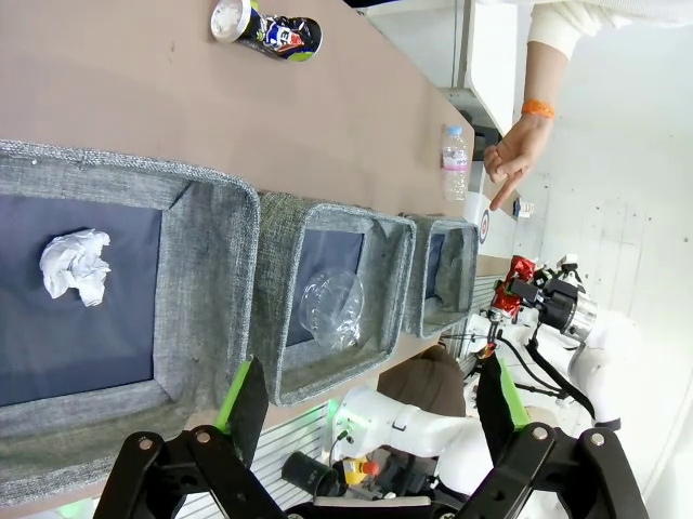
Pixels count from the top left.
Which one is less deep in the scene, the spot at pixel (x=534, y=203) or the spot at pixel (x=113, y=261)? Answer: spot at pixel (x=113, y=261)
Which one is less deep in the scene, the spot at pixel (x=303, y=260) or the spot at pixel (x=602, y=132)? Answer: spot at pixel (x=303, y=260)
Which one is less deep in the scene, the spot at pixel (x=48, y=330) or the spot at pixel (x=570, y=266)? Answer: spot at pixel (x=48, y=330)
